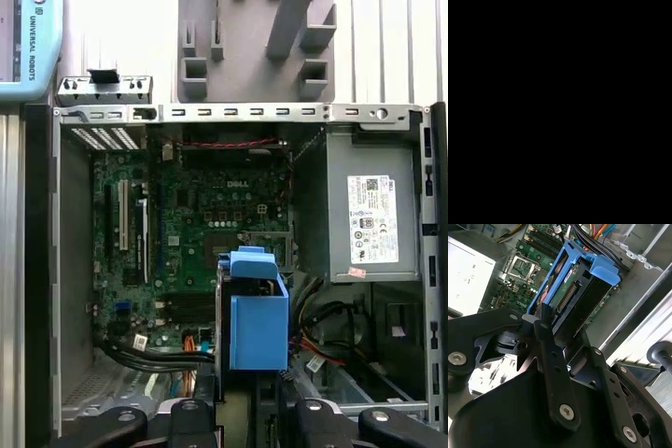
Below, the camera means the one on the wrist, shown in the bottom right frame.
<question>Work out how far the disk near 583,285 is from the camera's viewpoint.</question>
<answer>~0.126 m</answer>
<question>Give me the depth of the spot at 636,344.</question>
<answer>~0.565 m</answer>
<question>Report the depth value at the spot at 545,389.</question>
<answer>~0.071 m</answer>
<question>how far is the disk near 583,285 from the spot at 491,271 in real life</question>
<answer>~0.214 m</answer>
<question>Note to self: check how much farther the spot at 487,306 is from the camera than the spot at 516,427.</question>
<answer>~0.369 m</answer>
<question>Where along the depth axis is the spot at 619,308, counting from the camera?</question>
<answer>~0.403 m</answer>
